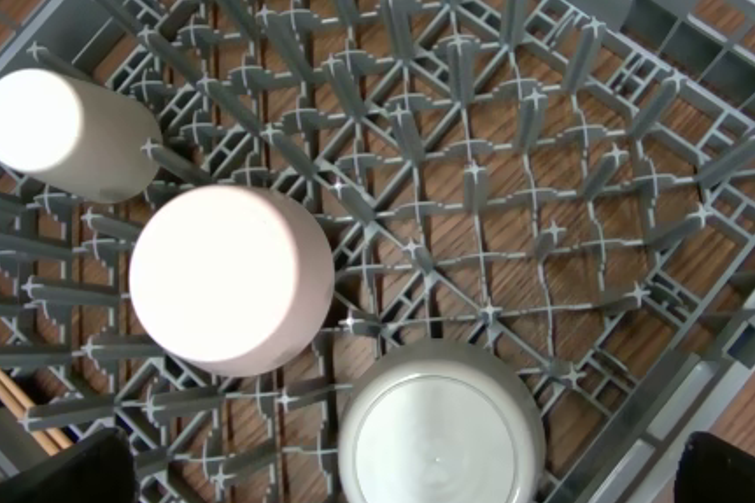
Prompt: In 3D, how far are the fingertips from the small white cup at [67, 130]?
Options: 137.2 cm | 294.7 cm | 63.9 cm | 29.7 cm
Response: 29.7 cm

